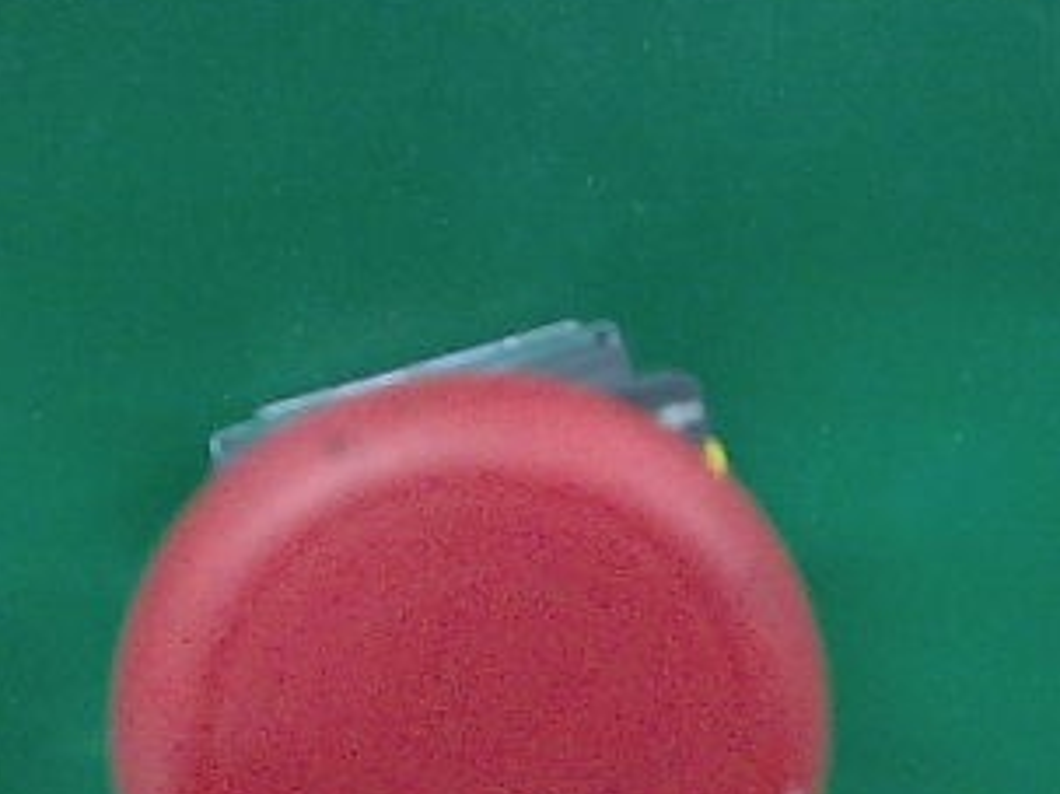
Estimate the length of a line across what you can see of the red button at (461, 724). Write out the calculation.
Actual size: about 6.0 cm
Edges: (117, 724), (823, 724)
Size in pixels = 823 - 117 = 706 px
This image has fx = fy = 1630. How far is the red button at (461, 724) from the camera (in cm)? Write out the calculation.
Distance = focal length * actual size / size in pixels = 1630 * 6.0 / 706 = 13.9 cm
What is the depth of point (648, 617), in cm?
13.0
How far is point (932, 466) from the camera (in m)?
0.16
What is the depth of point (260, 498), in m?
0.13
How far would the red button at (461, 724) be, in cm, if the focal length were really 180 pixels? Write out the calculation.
Distance = focal length * actual size / size in pixels = 180 * 6.0 / 706 = 1.5 cm
